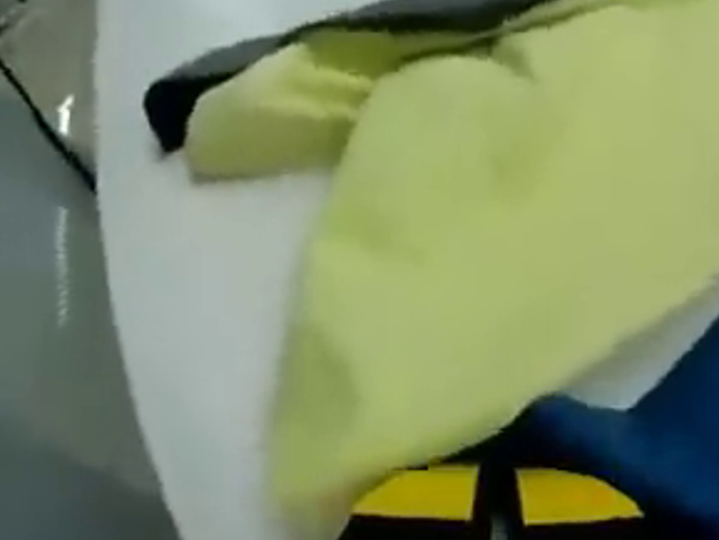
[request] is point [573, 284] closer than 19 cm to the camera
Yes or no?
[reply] yes
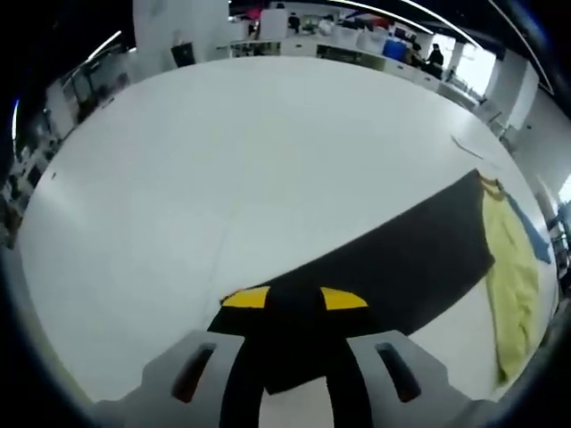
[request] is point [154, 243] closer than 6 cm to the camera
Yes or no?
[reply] no
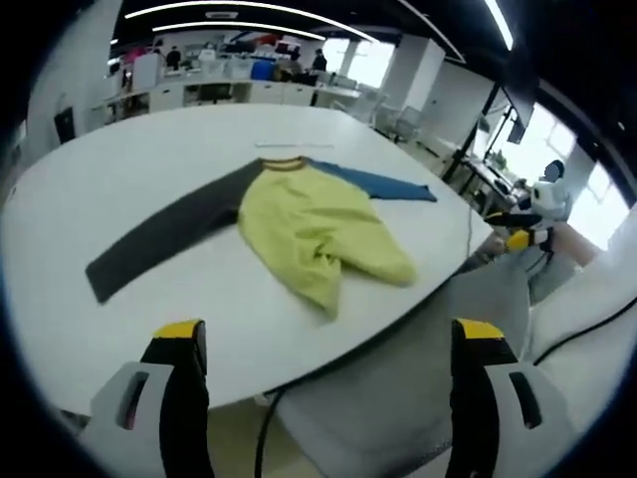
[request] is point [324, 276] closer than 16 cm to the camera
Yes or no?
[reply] no
